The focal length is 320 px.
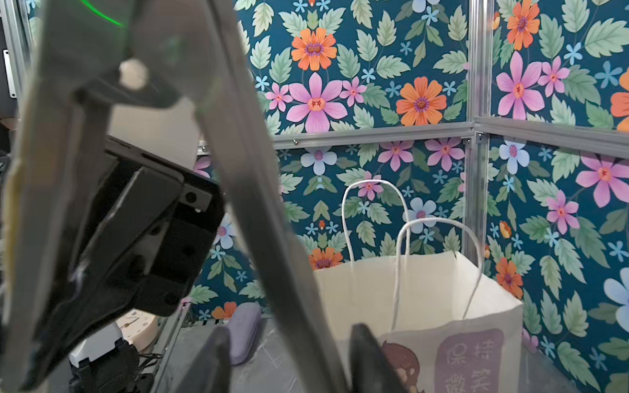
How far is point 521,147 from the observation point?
682 millimetres

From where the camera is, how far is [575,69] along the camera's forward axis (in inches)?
21.17

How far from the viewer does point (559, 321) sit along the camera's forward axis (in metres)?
0.656

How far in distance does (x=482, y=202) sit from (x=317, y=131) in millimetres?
431

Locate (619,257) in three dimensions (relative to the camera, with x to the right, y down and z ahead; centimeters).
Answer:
(44.6, 8.0, 52.9)

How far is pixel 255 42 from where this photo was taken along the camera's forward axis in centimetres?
69.5

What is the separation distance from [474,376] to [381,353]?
0.354 meters

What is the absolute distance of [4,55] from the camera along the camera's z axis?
709 mm

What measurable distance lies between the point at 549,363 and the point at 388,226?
0.372 m

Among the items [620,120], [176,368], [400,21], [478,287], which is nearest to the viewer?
[478,287]

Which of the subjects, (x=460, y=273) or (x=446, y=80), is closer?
(x=460, y=273)

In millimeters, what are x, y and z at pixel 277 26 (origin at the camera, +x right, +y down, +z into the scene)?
(-84, -365, 690)

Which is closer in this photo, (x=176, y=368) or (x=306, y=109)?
(x=176, y=368)

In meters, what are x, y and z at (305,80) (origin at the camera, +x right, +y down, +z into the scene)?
(-0.021, -0.257, 0.731)

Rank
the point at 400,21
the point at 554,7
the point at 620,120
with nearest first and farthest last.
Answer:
the point at 620,120, the point at 554,7, the point at 400,21

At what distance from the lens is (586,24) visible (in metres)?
0.506

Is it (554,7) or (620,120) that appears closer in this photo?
(620,120)

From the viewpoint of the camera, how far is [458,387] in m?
0.373

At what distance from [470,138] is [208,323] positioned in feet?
2.438

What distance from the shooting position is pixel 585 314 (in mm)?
601

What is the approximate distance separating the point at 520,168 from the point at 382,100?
30.8 cm

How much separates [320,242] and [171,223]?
69.3 centimetres

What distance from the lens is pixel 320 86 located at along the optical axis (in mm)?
738
